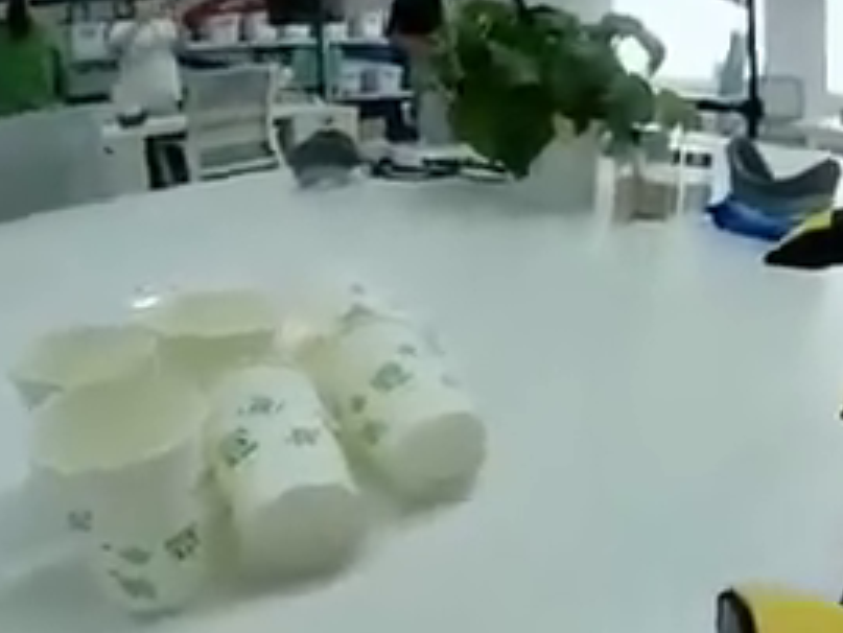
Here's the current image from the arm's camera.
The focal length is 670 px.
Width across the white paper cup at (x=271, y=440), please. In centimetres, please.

5.2 centimetres

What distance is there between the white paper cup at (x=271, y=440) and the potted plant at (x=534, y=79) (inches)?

26.9 inches

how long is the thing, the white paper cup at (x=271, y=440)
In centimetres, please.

9.7 centimetres

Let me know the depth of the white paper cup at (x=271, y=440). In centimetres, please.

27.4 centimetres

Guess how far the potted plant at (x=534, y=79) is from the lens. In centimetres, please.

79.9 centimetres

